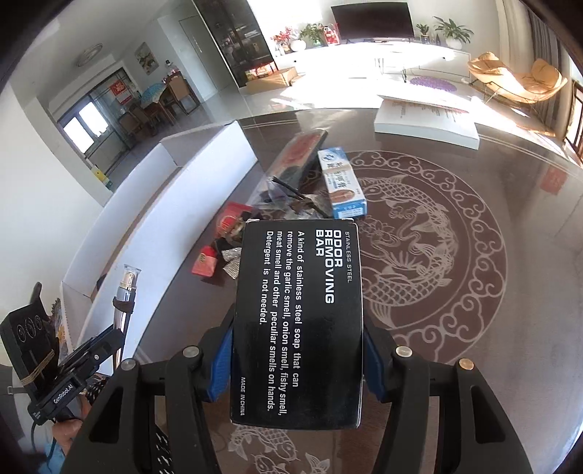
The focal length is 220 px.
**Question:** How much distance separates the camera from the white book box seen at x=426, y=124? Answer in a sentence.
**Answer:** From the lens, the white book box seen at x=426, y=124 is about 30.2 centimeters away.

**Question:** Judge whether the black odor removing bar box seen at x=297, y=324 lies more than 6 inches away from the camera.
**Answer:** No.

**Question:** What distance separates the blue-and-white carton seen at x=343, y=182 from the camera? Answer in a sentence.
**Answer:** From the viewpoint of this photo, the blue-and-white carton seen at x=343, y=182 is 27.9 centimeters away.

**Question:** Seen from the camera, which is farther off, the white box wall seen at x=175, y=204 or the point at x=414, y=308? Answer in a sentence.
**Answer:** Ranking the white box wall seen at x=175, y=204 and the point at x=414, y=308 by depth, the farther comes out as the white box wall seen at x=175, y=204.

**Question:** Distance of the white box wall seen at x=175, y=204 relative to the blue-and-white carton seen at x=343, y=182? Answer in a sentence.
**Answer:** The white box wall seen at x=175, y=204 lies at a distance from the blue-and-white carton seen at x=343, y=182 of about 24.2 centimeters.

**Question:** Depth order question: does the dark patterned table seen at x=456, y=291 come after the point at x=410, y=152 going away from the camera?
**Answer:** No.

